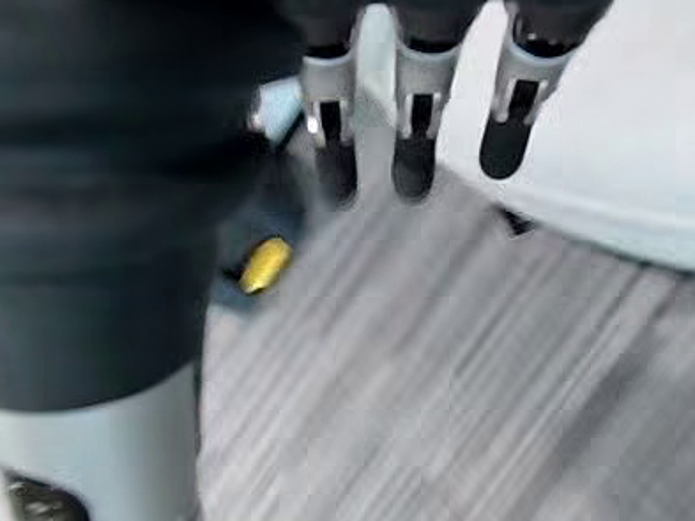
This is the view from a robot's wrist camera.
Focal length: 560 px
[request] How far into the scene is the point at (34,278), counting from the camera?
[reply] 5 cm.
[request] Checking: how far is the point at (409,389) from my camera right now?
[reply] 83 cm.
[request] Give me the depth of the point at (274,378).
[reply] 101 cm.
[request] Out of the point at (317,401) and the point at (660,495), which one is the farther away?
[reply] The point at (317,401).
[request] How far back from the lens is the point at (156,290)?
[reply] 5 cm.
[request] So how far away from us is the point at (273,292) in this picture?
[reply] 114 cm.
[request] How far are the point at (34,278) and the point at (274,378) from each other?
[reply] 100 cm.
